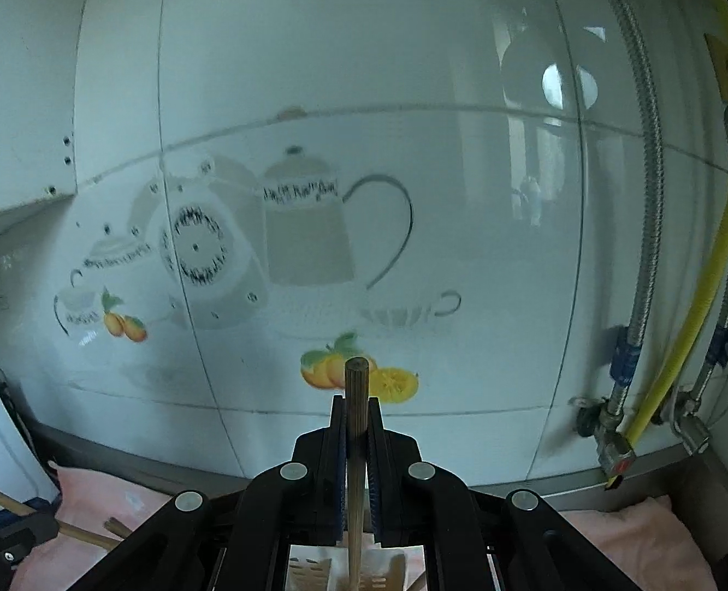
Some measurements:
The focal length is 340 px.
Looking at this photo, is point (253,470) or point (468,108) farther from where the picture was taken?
point (253,470)

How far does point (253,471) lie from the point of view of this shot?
33.5 cm

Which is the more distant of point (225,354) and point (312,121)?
point (225,354)

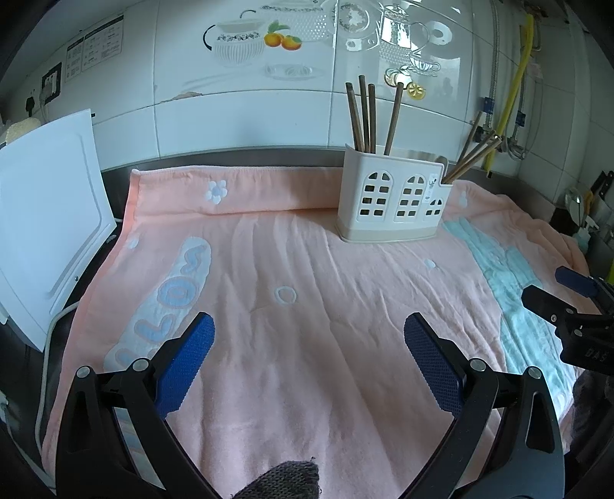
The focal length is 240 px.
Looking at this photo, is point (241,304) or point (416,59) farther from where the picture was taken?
point (416,59)

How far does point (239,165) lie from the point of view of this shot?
39.0 cm

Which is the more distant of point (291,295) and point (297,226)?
point (297,226)

